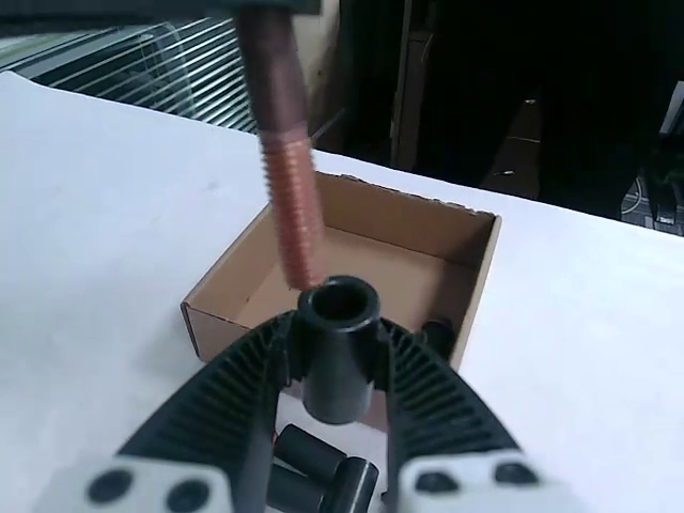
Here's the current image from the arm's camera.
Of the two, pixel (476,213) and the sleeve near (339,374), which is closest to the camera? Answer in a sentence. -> In this photo, of pixel (476,213) and the sleeve near (339,374), the one closer to the camera is the sleeve near (339,374).
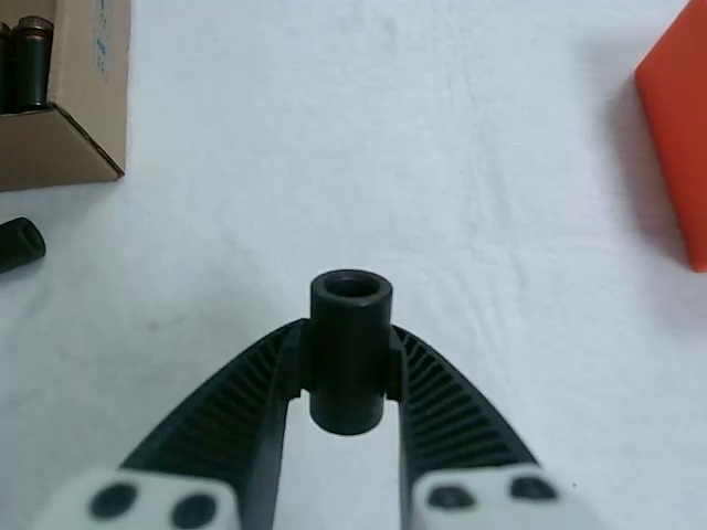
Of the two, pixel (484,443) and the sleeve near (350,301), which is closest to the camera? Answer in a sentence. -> In this photo, of pixel (484,443) and the sleeve near (350,301), the one closer to the camera is pixel (484,443).
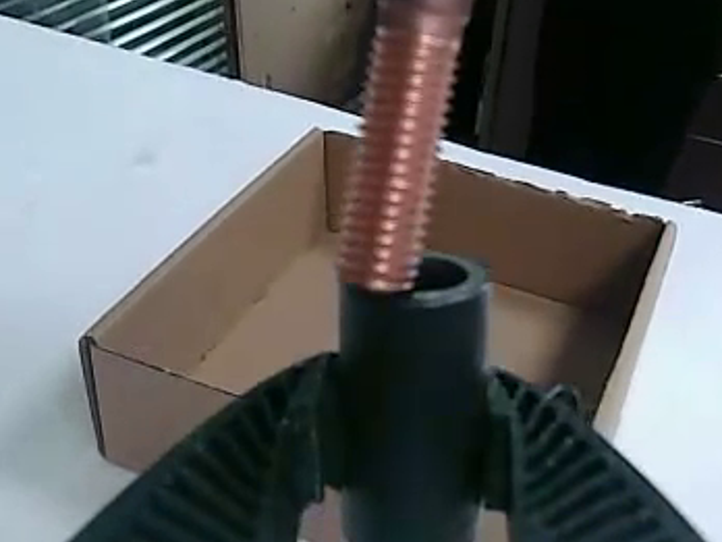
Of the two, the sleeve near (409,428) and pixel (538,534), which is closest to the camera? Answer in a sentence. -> In this photo, of the sleeve near (409,428) and pixel (538,534), the one closer to the camera is pixel (538,534).
